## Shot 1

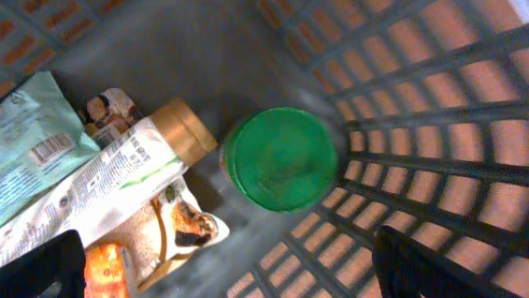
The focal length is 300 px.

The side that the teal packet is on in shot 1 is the left.
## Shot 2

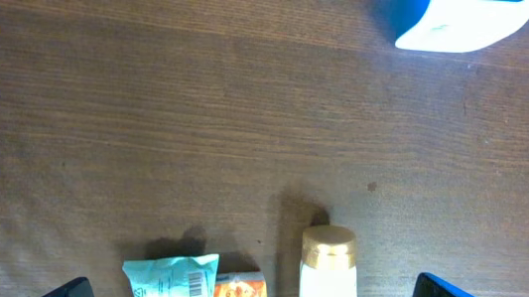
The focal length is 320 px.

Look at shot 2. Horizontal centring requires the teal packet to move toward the right.
